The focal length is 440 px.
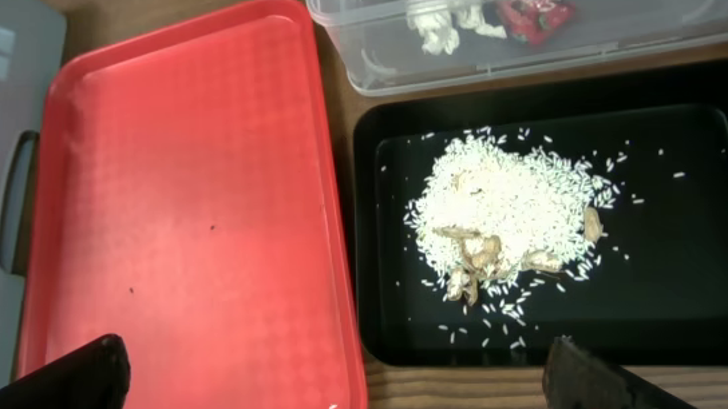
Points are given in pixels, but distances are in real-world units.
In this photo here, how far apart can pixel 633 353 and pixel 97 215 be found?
0.447m

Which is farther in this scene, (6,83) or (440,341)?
(6,83)

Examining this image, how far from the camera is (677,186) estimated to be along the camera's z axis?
309 mm

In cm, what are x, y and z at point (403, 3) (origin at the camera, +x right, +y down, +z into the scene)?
(2.5, -12.7, 27.3)

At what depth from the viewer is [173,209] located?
382mm

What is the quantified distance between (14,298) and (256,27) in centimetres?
34.5

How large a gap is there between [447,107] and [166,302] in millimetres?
280

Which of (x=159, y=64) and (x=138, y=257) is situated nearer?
(x=138, y=257)

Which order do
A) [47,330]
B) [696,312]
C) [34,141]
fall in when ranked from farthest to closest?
[34,141], [47,330], [696,312]

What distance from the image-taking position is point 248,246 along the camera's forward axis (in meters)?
0.359

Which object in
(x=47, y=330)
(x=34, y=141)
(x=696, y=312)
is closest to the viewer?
(x=696, y=312)

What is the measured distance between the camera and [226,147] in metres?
0.389

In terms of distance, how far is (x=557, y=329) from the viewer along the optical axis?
299 mm

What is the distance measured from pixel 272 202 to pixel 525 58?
0.770 ft

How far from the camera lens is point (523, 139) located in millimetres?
338

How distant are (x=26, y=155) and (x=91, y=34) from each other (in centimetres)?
16.0

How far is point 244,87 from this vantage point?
403 millimetres

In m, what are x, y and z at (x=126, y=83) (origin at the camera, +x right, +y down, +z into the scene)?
(-0.247, -0.126, 0.433)

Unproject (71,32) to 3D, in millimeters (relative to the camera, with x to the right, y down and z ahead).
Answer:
(-341, -201, 477)

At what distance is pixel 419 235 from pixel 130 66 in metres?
0.350

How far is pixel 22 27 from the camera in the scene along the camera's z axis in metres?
0.422

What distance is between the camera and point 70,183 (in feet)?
1.354
